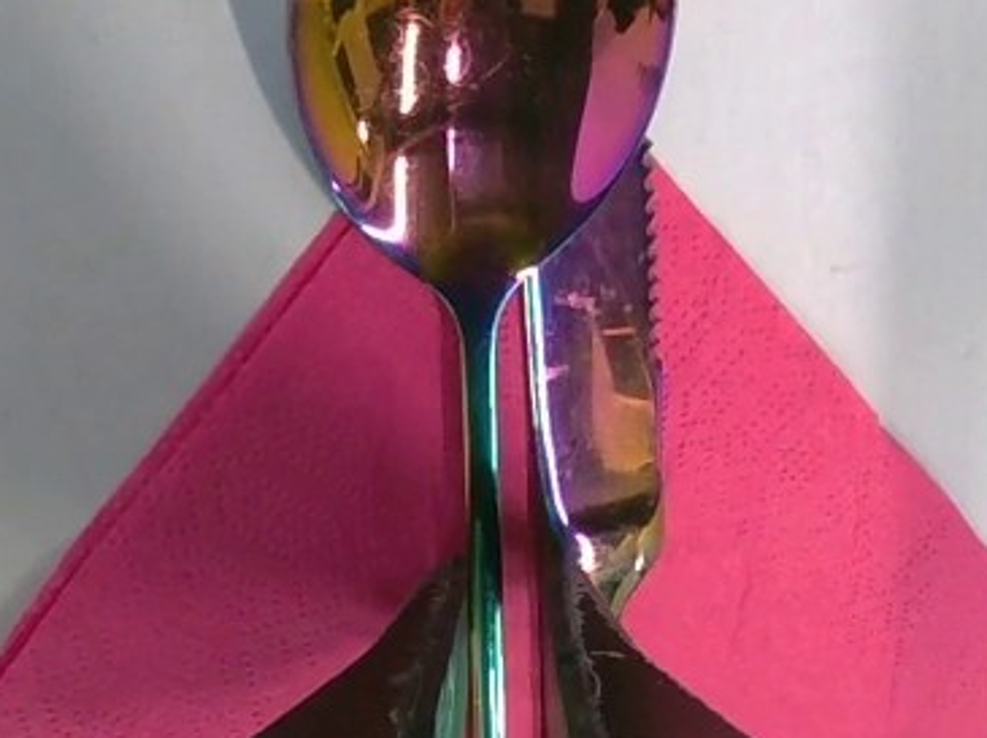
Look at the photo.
- With the knife near x=593, y=290 as reference, answer right or left: where is the pink paper napkin near x=826, y=601 in the image?
- right
- For moving the pink paper napkin near x=826, y=601 to the knife near x=593, y=290, state the direction in the image: up or down.
- up
- If the gripper moves 6 centimetres straight forward, do its fingertips overshoot the position level with the knife near x=593, y=290? (Y/N)
- Y
